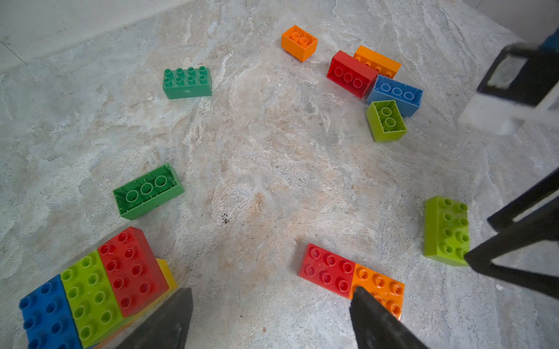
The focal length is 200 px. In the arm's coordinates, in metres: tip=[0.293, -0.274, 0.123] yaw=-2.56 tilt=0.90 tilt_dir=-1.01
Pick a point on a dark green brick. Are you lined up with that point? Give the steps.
Dark green brick: pixel (186, 83)
Going straight down, the gripper lands at: (270, 285)
Offset right in the image ~ -0.114 m
Offset up in the image ~ 0.236 m
Image right, in the arm's axes = (cos(yaw), sin(yaw)) = (cos(-2.56), sin(-2.56)) = (-0.836, -0.549)
Image up, in the arm's axes = (-sin(yaw), cos(yaw)) = (0.549, -0.836)
Move = offset right * image right + offset up * image up = -0.114 * (-0.836, -0.549) + 0.236 * (0.549, -0.836) = (0.225, -0.135) m
Goal = tip + move = (0.293, -0.274) + (0.225, -0.135) = (0.518, -0.409) m
Distance to move = sqrt(0.225**2 + (-0.135)**2) = 0.262 m
Lined up (within 0.02 m)? 0.262 >= 0.02, so no
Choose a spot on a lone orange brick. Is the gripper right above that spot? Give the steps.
Lone orange brick: pixel (299, 42)
Going straight down, the gripper lands at: (270, 285)
Offset right in the image ~ 0.045 m
Offset up in the image ~ 0.311 m
Image right, in the arm's axes = (cos(yaw), sin(yaw)) = (cos(-2.56), sin(-2.56)) = (-0.836, -0.549)
Image up, in the arm's axes = (-sin(yaw), cos(yaw)) = (0.549, -0.836)
Move = offset right * image right + offset up * image up = 0.045 * (-0.836, -0.549) + 0.311 * (0.549, -0.836) = (0.133, -0.285) m
Goal = tip + move = (0.293, -0.274) + (0.133, -0.285) = (0.426, -0.559) m
Distance to move = sqrt(0.133**2 + (-0.285)**2) = 0.315 m
Lined up (within 0.02 m)? 0.315 >= 0.02, so no
